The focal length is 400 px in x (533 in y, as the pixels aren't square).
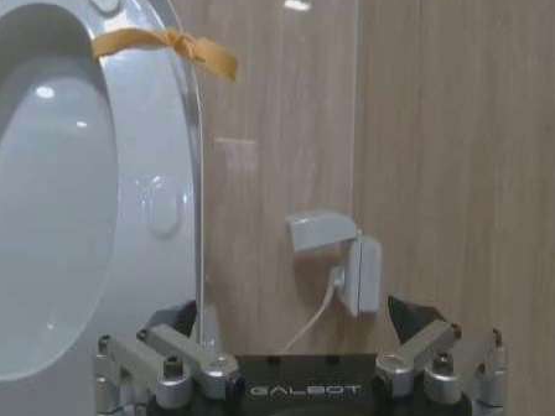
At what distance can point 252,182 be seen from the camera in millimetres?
732

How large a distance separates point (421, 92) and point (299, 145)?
23.2 centimetres

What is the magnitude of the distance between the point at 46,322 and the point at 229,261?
340mm

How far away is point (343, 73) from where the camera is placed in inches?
29.52

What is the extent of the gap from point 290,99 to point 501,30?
1.266 feet

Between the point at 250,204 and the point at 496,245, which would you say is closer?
the point at 496,245

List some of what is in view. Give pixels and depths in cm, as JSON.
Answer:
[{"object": "lid", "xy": [27, 208], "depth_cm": 44.9}]

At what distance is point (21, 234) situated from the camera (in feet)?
1.459

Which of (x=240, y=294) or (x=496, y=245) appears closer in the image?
(x=496, y=245)

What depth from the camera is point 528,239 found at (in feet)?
1.243

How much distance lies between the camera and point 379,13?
73.9 centimetres

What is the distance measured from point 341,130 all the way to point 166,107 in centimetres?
39.2

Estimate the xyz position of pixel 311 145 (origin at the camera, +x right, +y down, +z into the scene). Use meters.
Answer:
(0.063, -0.088, 0.736)

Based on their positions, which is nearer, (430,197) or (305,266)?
(430,197)

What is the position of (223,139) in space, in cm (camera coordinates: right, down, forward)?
(-9.8, -9.6, 73.4)

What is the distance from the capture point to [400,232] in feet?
2.107

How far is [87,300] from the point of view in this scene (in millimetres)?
444

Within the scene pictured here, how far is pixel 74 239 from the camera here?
0.453 m
